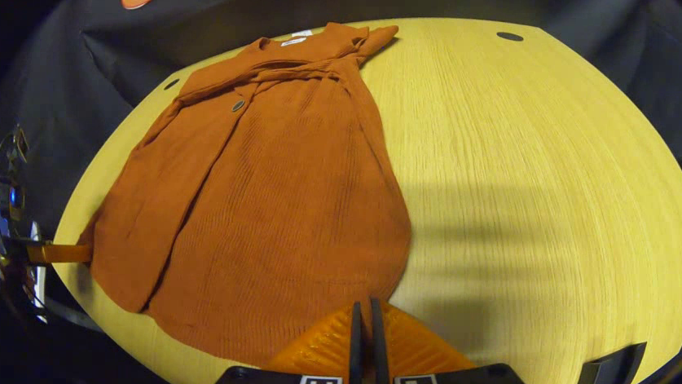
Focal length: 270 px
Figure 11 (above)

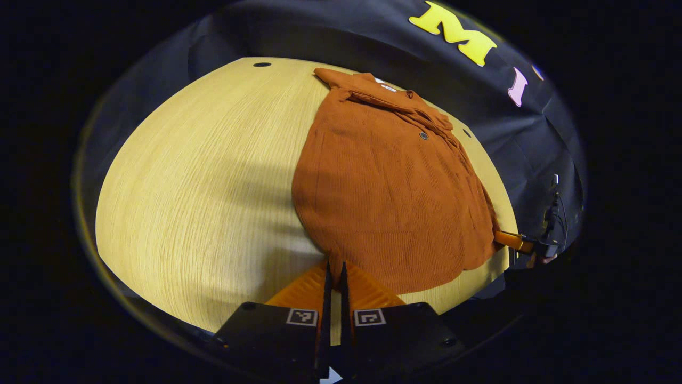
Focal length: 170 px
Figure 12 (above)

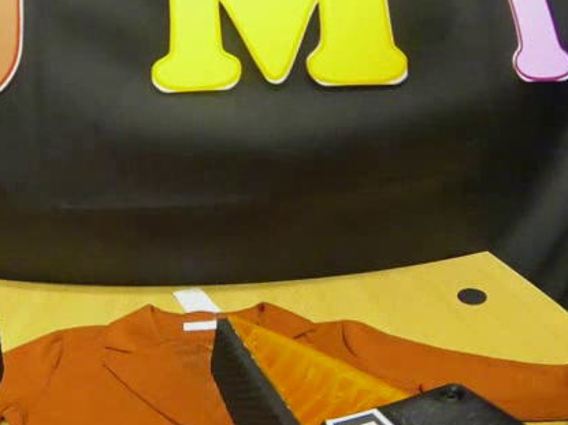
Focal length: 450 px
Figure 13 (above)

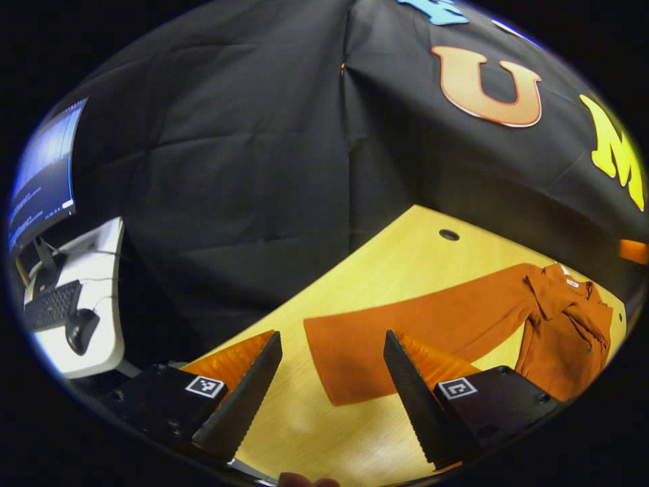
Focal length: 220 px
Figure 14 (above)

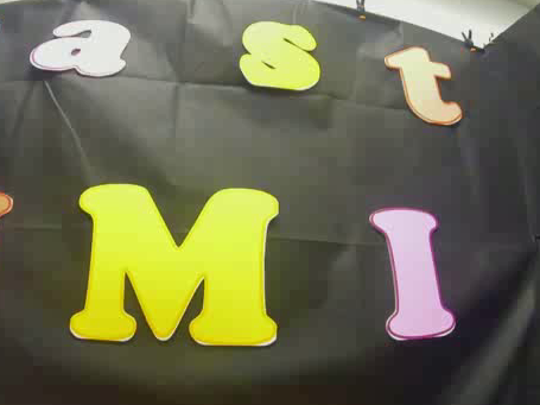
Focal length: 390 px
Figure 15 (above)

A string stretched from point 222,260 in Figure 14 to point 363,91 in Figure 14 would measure 27.6 inches.
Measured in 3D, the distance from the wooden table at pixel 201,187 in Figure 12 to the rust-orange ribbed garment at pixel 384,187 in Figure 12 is 8.5 inches.
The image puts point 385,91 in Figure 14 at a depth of 17.3 inches.
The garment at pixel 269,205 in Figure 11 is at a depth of 8.1 inches.
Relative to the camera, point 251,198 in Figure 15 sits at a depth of 27.9 inches.
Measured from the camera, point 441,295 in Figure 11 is 5.7 inches away.
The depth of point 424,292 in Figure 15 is 28.9 inches.
